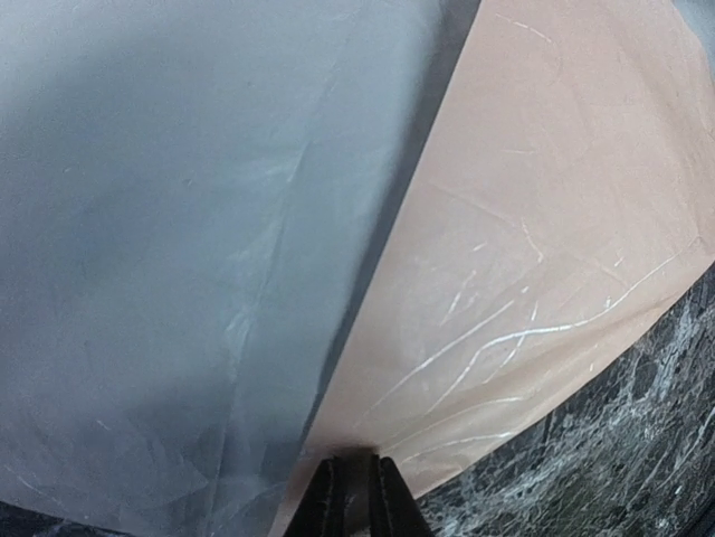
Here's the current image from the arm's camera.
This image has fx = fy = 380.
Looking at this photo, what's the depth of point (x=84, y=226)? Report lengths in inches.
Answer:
It's 3.3 inches away.
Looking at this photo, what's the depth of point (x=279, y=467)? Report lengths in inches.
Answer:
It's 3.6 inches away.
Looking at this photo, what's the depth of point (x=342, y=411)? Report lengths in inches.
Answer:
It's 3.6 inches away.
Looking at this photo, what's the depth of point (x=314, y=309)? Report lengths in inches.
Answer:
It's 3.6 inches away.
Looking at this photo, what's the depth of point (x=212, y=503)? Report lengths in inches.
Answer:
It's 3.5 inches away.
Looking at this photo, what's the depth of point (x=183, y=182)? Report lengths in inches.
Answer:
It's 3.4 inches away.
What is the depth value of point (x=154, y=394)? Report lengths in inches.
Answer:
Roughly 3.4 inches from the viewpoint.
